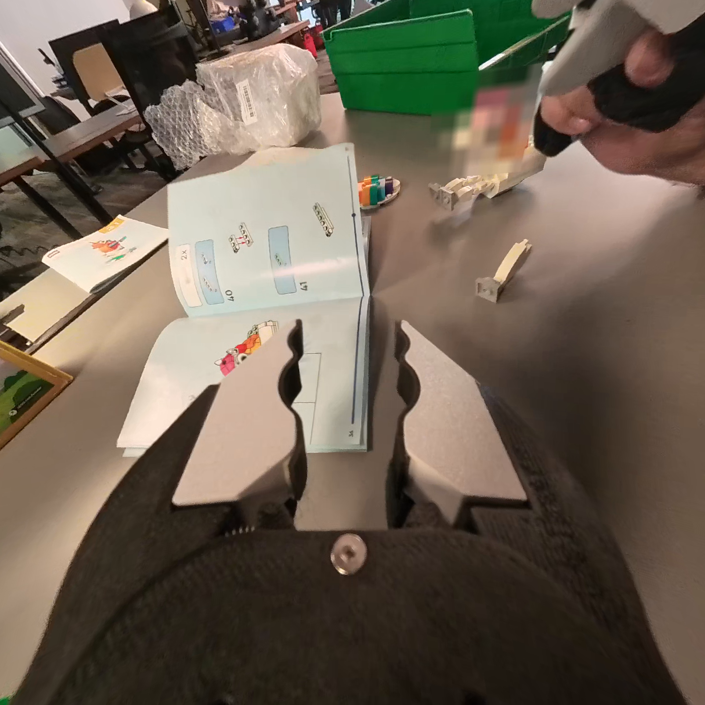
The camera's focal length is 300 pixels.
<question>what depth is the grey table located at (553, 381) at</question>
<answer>16.8 centimeters</answer>
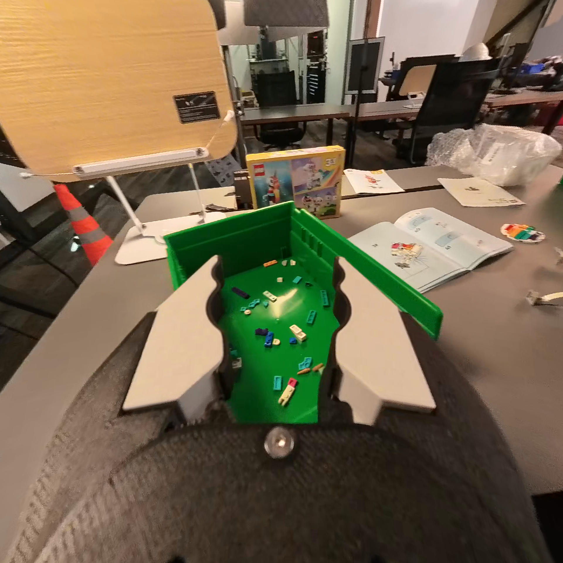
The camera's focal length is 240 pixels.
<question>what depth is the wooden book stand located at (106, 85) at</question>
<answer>36.4 centimeters</answer>
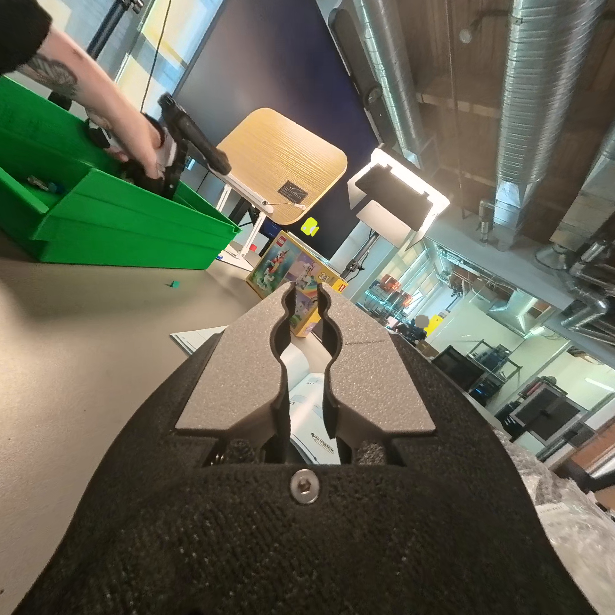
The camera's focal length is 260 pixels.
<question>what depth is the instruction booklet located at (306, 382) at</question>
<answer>34.8 centimeters</answer>
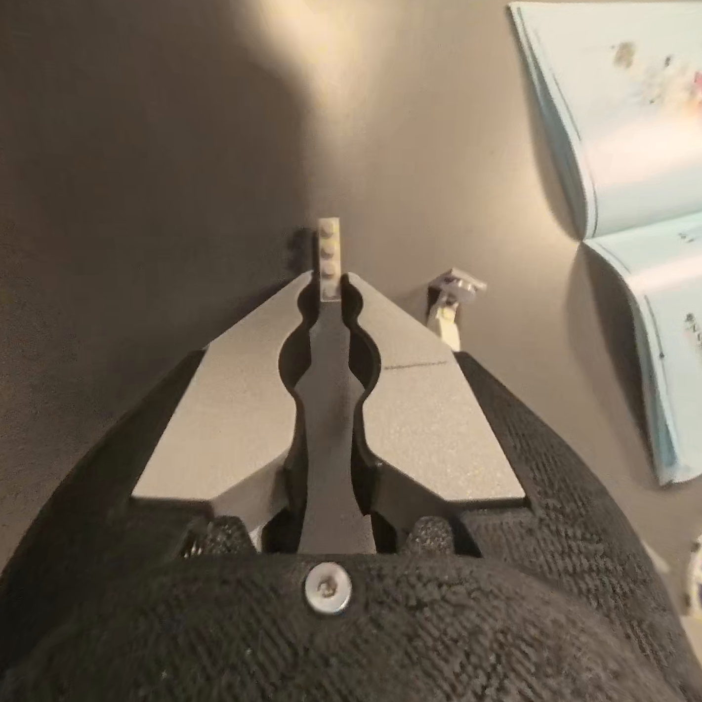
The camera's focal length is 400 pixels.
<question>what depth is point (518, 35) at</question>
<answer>18.8 centimeters</answer>
